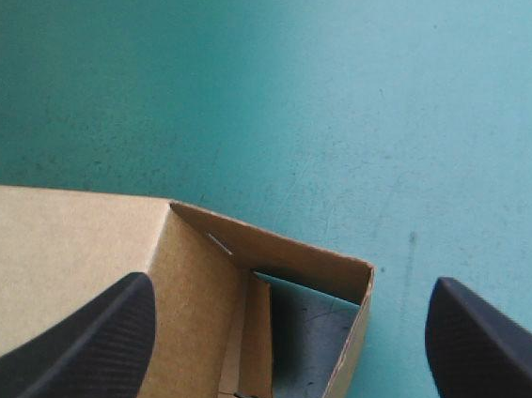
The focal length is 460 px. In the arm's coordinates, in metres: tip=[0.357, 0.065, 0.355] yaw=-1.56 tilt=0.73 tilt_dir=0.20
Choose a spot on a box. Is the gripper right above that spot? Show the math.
Box: pixel (60, 245)
Where the gripper would land: (341, 343)
Gap right in the image ≈ -0.150 m
Gap up in the image ≈ 0.046 m
Image right, in the arm's axes = (cos(yaw), sin(yaw)) = (cos(-1.56), sin(-1.56)) = (0.011, -1.000)
Image up, in the arm's axes = (-sin(yaw), cos(yaw)) = (1.000, 0.011)
Move = gap right · image right + gap up · image up = -0.150 · (0.011, -1.000) + 0.046 · (1.000, 0.011) = (0.044, 0.151) m
Target = tip + move = (0.357, 0.065) + (0.044, 0.151) = (0.401, 0.216) m
Distance to move = √(0.044² + 0.151²) = 0.157 m
Lined up (within 0.02 m)? 0.157 ≥ 0.02, so no
